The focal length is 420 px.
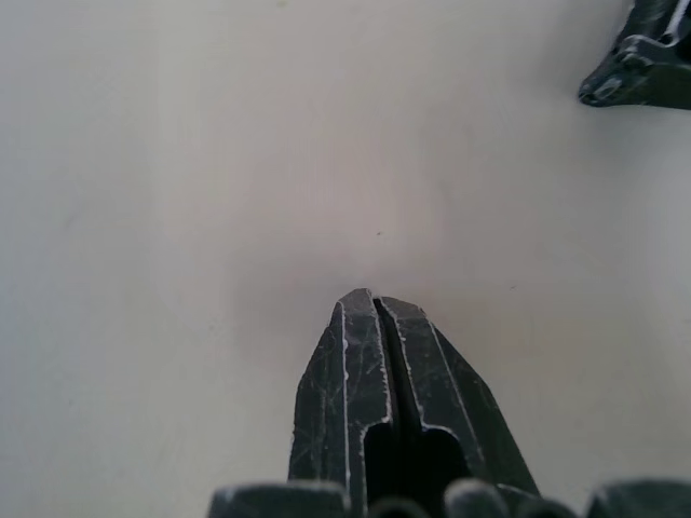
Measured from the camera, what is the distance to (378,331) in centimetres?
7.5

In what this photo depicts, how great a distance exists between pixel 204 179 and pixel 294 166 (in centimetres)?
2.7

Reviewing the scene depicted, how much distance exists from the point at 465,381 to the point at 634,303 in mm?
63

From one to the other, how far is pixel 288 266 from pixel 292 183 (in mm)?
23

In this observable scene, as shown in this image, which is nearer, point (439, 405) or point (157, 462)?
point (439, 405)

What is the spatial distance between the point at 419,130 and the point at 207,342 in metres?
0.080

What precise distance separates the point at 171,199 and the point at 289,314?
49 mm

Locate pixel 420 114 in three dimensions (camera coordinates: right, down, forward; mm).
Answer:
(19, -38, 114)

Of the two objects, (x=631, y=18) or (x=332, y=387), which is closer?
(x=332, y=387)

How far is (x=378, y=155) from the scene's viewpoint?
11.4 centimetres

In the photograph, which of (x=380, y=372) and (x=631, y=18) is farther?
(x=631, y=18)

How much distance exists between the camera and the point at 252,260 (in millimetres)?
114

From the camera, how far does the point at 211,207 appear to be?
11.9 centimetres

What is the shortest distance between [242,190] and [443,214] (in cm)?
5.5

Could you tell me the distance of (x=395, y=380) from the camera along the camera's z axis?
6.7cm

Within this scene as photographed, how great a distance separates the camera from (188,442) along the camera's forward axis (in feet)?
0.356

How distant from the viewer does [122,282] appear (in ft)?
0.392

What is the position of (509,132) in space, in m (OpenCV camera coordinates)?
(0.042, -0.033, 0.111)

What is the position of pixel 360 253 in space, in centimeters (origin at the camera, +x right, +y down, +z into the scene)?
(0.3, -0.1, 10.9)

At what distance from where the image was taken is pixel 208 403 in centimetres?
10.9

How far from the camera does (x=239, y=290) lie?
113 millimetres
